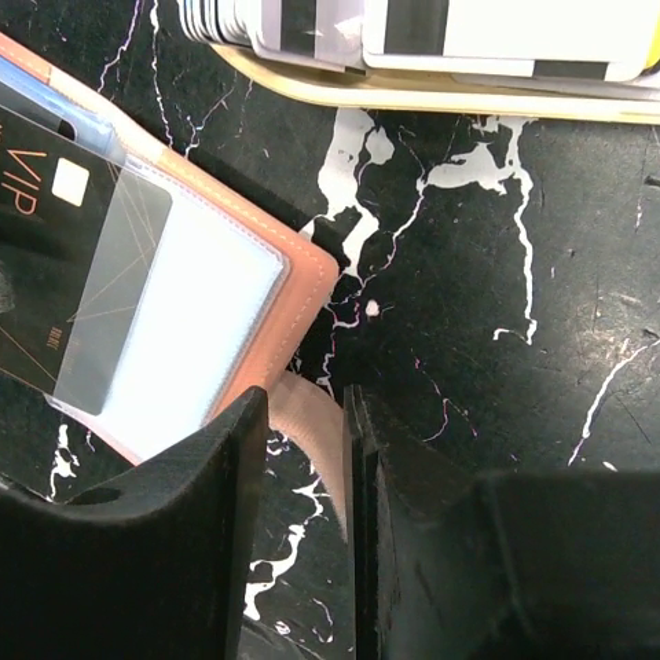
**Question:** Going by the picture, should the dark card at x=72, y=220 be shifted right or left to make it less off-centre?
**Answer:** Right.

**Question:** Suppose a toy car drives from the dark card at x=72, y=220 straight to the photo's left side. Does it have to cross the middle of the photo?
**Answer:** No.

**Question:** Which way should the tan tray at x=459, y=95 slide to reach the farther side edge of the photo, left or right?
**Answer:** Left.

